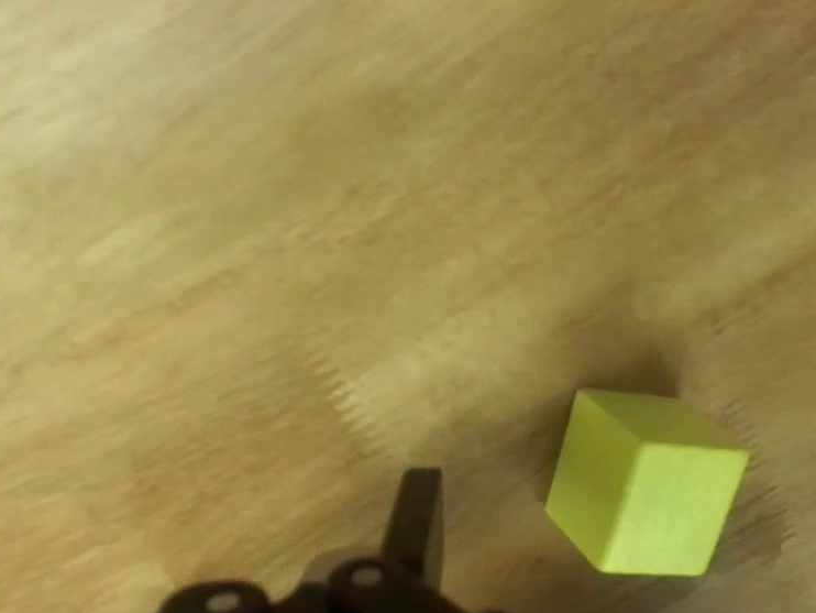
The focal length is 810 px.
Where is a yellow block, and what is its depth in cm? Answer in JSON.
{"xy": [664, 510], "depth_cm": 17.5}
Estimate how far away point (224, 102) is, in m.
0.151
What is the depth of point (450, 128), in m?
0.163
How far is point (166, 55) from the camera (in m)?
0.145
